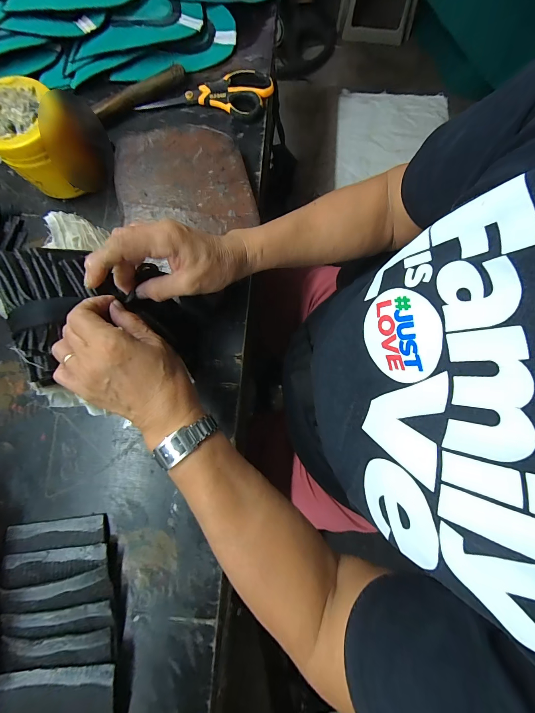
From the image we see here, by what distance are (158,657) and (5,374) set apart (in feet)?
1.152

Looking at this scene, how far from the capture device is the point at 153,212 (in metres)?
0.362

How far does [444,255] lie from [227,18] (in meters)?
0.545

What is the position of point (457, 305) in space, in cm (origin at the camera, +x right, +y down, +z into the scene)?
(12.1, -3.4, 17.7)

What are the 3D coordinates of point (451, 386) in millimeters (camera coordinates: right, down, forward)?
(119, 17, 185)

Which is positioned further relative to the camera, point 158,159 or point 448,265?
point 158,159

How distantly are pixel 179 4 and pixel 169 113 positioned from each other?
0.175 meters

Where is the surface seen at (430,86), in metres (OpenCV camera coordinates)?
(0.772, -1.286, 1.215)

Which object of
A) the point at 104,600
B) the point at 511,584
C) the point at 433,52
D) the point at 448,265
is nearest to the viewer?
the point at 511,584

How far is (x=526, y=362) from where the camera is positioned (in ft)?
0.484

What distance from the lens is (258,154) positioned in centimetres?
38.3

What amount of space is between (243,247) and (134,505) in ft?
1.000

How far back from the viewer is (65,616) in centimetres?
31.4

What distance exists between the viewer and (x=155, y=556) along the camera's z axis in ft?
1.111

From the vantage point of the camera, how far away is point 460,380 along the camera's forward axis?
0.180 meters

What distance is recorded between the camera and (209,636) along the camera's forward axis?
32.6 centimetres

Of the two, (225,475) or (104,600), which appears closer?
(225,475)

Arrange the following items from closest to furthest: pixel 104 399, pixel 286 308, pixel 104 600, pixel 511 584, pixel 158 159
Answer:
pixel 511 584
pixel 104 399
pixel 104 600
pixel 158 159
pixel 286 308

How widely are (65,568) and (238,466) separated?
0.221 meters

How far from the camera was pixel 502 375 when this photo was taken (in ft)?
0.519

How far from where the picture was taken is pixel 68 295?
273 mm

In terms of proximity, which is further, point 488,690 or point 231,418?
point 231,418

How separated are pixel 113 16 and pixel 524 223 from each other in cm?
60.4
